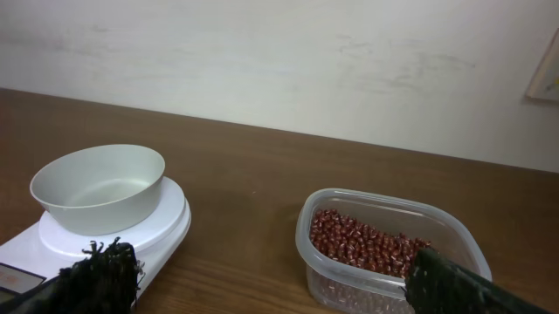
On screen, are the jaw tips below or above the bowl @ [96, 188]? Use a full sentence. The jaw tips appear below the bowl @ [96, 188] in the image.
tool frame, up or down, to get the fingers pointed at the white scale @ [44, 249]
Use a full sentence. In the gripper frame, pointing straight at the white scale @ [44, 249] requires the gripper to move down.
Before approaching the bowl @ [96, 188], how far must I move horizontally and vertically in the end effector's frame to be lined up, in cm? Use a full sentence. Aligning the claw with the bowl @ [96, 188] in the tool frame takes 21.5 cm to the left and 10.2 cm down.
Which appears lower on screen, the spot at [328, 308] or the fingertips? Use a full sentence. The spot at [328, 308] is lower in the picture.
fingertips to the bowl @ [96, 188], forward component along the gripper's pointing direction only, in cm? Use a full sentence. Counting only the direction the gripper points, the bowl @ [96, 188] is ahead of the jaw tips by 21.4 cm.
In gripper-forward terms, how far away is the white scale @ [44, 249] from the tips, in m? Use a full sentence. The remaining forward travel before the fingers are even with the white scale @ [44, 249] is 0.138 m.
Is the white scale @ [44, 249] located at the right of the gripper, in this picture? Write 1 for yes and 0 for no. 0
